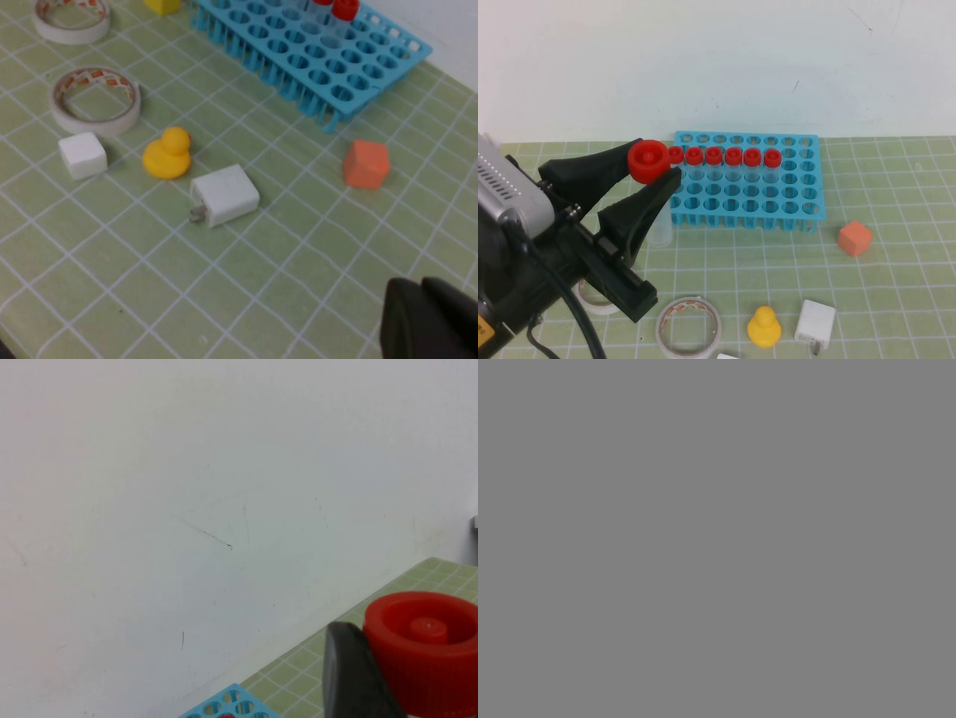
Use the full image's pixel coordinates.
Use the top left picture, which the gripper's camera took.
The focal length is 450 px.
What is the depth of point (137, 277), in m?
0.394
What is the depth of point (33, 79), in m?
0.507
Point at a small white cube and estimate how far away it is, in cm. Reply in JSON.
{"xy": [83, 154], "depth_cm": 42.7}
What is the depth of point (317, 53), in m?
0.564
